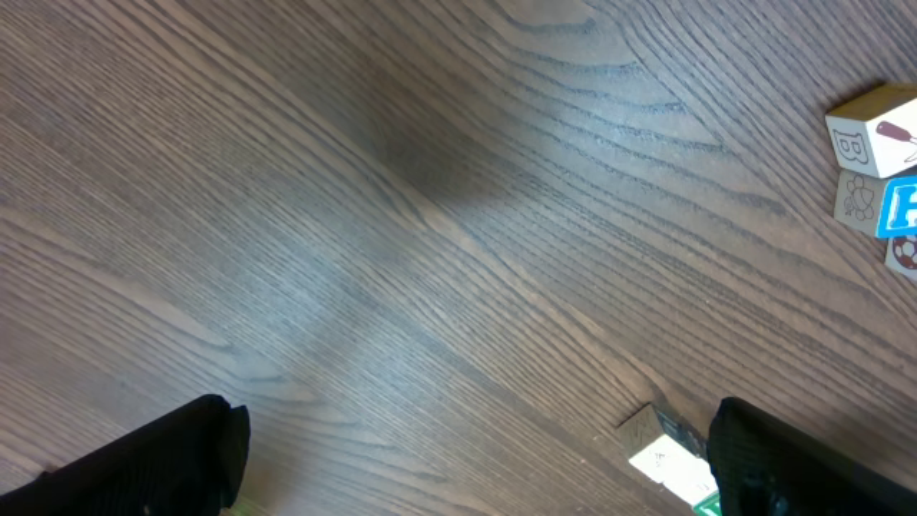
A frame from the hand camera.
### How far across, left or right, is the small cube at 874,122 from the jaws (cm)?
About 18.6 cm right, I think.

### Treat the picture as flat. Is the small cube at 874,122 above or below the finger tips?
The small cube at 874,122 appears above the finger tips in the picture.

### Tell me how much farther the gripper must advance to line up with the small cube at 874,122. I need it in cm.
14.2 cm in the pointing direction.

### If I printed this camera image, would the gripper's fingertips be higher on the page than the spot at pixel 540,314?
No.

